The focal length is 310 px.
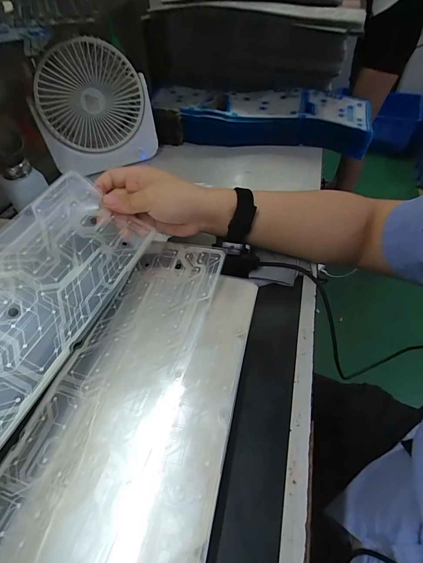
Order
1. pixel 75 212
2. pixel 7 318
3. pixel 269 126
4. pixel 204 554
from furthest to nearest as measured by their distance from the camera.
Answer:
1. pixel 269 126
2. pixel 75 212
3. pixel 7 318
4. pixel 204 554

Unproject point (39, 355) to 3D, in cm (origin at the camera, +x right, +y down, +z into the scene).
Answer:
(-15.3, 6.6, 27.9)

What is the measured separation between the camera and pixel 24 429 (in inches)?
11.40

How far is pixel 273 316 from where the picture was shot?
39.2 centimetres

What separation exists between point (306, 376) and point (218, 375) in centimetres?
9.7

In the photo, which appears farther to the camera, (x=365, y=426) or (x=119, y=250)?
(x=365, y=426)

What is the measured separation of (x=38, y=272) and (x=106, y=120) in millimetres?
367

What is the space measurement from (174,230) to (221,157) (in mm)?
321

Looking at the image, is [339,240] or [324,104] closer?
[339,240]

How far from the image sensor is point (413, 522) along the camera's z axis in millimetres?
317

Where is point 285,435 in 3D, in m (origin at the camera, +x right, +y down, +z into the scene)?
(0.071, 0.148, 0.301)

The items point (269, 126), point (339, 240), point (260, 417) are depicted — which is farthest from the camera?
point (269, 126)

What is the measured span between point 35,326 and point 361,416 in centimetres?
54.4

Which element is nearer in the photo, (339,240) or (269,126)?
(339,240)

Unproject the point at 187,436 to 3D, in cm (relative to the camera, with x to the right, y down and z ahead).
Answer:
(-2.1, 13.9, 28.0)

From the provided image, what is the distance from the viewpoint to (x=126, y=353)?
33.5 centimetres

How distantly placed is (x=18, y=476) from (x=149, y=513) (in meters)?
0.118

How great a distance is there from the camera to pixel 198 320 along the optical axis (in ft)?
1.147

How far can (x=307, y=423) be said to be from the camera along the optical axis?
0.308 m

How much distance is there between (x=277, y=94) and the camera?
2.223ft

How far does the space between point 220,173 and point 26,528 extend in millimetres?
556

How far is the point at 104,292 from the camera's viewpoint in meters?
0.324

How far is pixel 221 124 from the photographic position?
64.0cm
